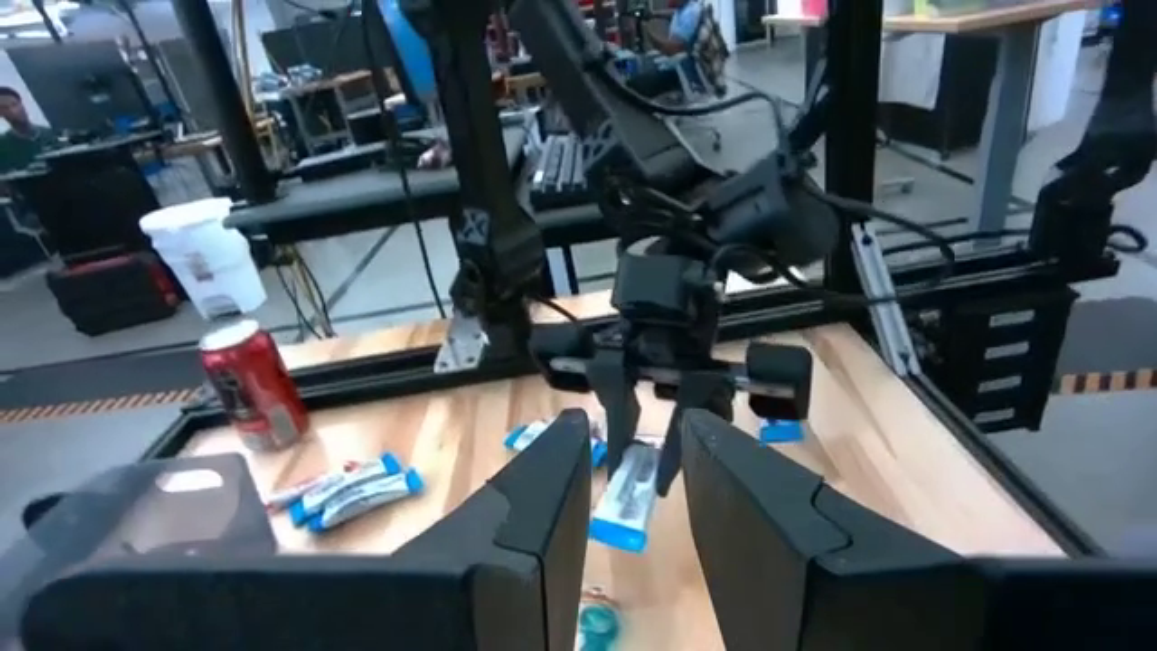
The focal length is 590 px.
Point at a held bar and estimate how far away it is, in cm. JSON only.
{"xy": [630, 492], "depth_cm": 34.3}
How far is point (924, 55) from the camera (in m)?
3.282
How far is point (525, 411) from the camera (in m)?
0.574
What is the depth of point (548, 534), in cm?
6.2
